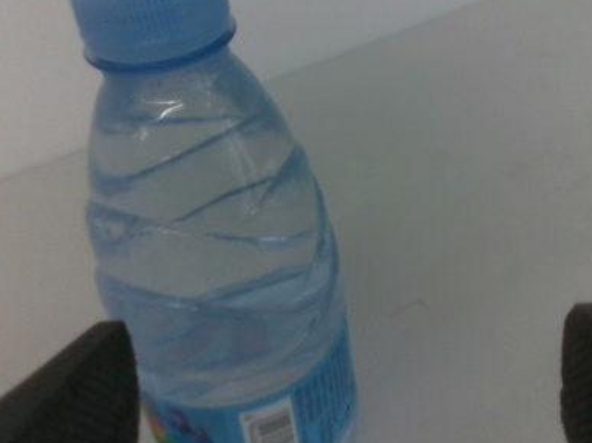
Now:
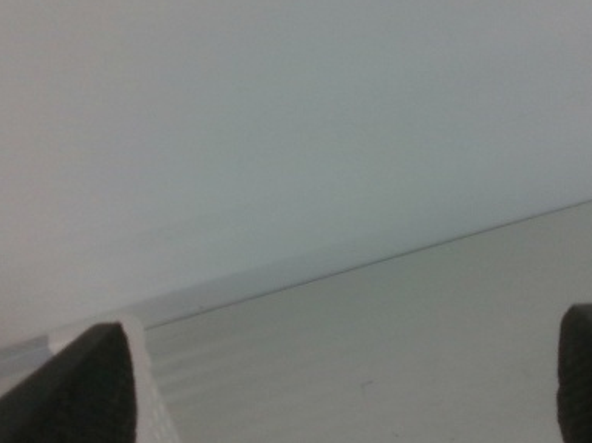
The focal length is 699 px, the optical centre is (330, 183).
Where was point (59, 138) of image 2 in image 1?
out of view
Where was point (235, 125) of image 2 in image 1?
out of view
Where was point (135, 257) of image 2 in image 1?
out of view
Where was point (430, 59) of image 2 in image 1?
out of view
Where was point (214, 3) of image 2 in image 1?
out of view
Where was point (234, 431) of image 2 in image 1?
out of view
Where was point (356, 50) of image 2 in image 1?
out of view
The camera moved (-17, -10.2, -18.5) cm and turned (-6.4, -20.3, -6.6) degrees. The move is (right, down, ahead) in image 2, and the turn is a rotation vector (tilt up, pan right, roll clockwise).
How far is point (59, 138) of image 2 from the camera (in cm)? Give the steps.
In image 1: out of view, so can't triangulate
Estimated depth ≈ 49.0 cm
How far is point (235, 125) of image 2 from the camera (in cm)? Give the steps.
In image 1: out of view, so can't triangulate
Estimated depth ≈ 51.2 cm
